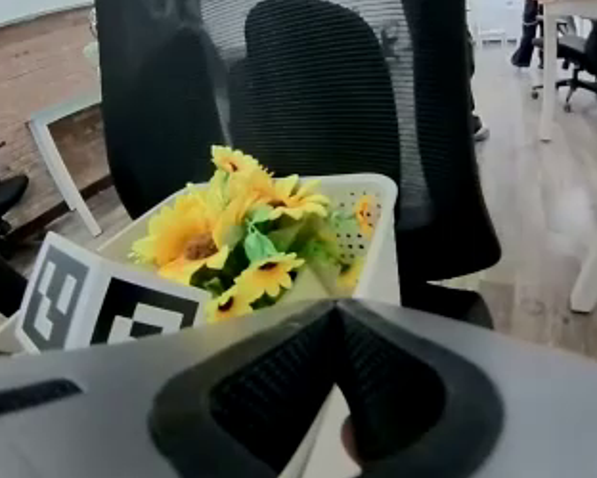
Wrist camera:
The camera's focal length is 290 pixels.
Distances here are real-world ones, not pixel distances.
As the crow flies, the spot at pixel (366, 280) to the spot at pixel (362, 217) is 9 cm.
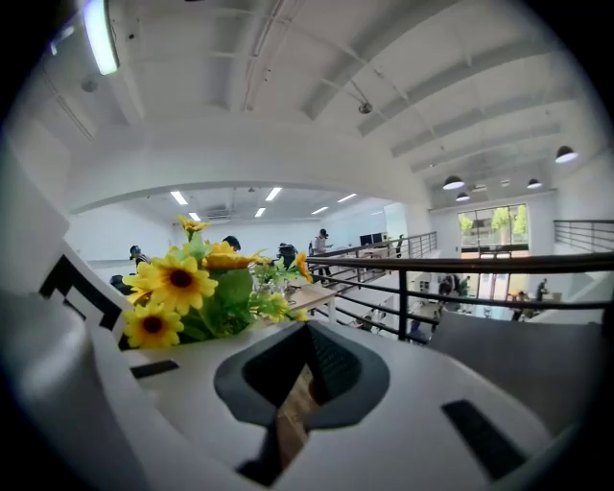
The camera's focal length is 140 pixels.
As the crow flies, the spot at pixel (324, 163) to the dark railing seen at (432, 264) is 240 cm.
